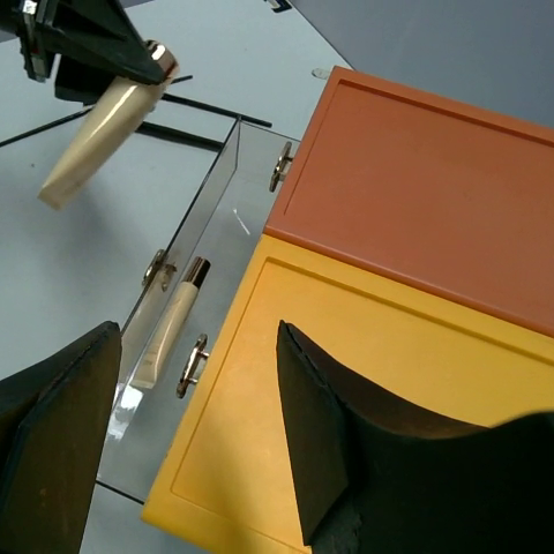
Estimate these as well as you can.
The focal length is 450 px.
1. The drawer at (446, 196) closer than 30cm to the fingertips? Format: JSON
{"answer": true}
